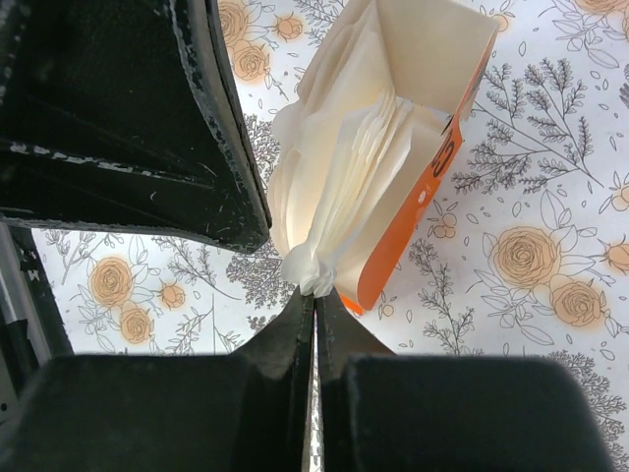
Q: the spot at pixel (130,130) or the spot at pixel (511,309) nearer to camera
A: the spot at pixel (130,130)
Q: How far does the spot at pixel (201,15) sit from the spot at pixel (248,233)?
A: 6.7 centimeters
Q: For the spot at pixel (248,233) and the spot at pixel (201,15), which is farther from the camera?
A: the spot at pixel (248,233)
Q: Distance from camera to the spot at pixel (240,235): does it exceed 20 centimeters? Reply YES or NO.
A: NO
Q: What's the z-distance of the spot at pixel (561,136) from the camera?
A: 24.3 centimeters
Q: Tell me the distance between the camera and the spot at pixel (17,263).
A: 33.7 centimeters
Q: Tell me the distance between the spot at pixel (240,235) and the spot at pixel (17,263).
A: 32.2 centimeters
